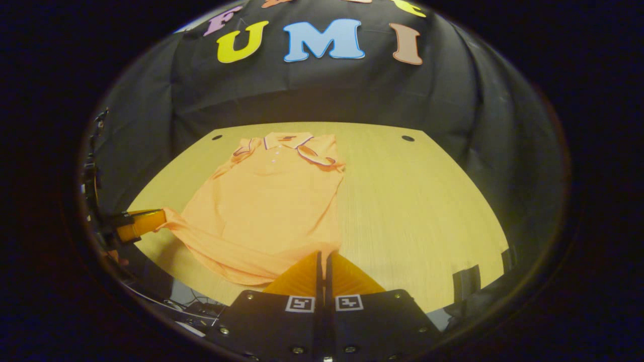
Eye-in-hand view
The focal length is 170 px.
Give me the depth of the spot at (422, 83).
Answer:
Looks like 47.7 cm.
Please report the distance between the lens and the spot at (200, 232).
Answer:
22.4 cm from the camera.
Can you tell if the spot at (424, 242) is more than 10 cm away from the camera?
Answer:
yes
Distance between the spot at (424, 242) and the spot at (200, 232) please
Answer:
40.8 cm
